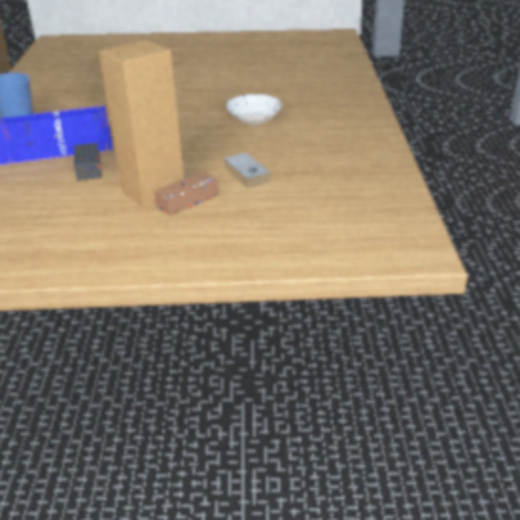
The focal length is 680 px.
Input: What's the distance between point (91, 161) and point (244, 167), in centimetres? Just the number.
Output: 23.0
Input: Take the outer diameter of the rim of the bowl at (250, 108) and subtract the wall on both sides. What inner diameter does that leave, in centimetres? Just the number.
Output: 9.1
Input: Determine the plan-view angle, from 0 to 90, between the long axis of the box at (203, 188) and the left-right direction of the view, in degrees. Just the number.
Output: 40
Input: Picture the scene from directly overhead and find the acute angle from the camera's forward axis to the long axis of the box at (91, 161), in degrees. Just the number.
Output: 12
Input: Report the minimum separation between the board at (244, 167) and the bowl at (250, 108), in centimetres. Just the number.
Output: 11.8
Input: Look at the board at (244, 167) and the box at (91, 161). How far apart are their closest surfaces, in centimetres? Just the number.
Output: 18.7
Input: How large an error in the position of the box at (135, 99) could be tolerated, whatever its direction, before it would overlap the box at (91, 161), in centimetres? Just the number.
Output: 6.2
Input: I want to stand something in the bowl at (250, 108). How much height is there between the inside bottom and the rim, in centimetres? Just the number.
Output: 2.4
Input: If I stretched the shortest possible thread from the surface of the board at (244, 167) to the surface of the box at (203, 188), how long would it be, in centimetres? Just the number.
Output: 4.5
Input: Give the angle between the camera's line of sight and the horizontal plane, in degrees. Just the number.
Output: 35
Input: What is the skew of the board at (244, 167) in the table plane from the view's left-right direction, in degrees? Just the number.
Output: 61
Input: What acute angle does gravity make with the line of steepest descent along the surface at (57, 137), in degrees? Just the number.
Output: 0
